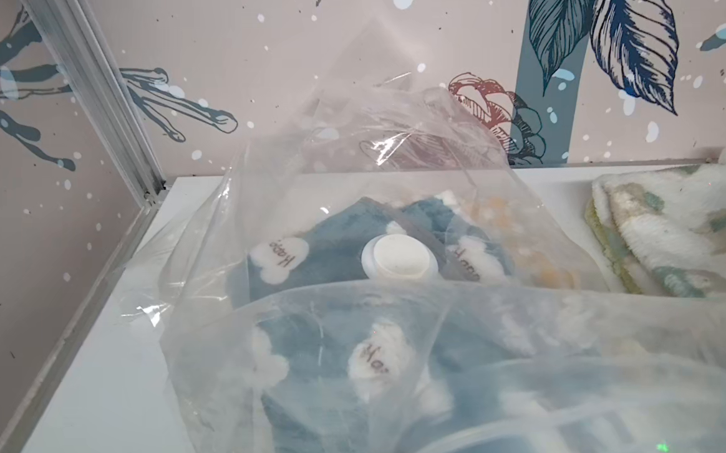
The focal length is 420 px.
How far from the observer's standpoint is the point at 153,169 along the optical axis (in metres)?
0.662

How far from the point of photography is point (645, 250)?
0.398 meters

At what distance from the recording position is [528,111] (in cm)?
58.3

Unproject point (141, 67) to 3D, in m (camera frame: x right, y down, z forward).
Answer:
(-0.293, -0.197, 0.573)

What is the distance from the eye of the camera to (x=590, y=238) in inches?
18.89

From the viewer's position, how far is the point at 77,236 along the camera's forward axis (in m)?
0.544

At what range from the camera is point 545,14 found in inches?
20.06

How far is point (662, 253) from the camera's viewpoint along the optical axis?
0.392 meters

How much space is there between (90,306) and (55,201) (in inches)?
4.90

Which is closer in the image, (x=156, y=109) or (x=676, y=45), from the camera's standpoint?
(x=676, y=45)

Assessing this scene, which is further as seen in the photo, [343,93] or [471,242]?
[343,93]

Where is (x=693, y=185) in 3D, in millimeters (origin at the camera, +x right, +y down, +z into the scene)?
(352, -41, 433)

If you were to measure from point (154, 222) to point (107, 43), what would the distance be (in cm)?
22.0

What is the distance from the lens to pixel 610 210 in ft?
1.474

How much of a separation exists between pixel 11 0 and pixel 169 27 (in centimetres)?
15.3

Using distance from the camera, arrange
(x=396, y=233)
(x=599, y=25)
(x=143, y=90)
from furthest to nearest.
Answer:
(x=143, y=90)
(x=599, y=25)
(x=396, y=233)

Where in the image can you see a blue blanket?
(327,419)

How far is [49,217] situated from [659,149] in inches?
32.08
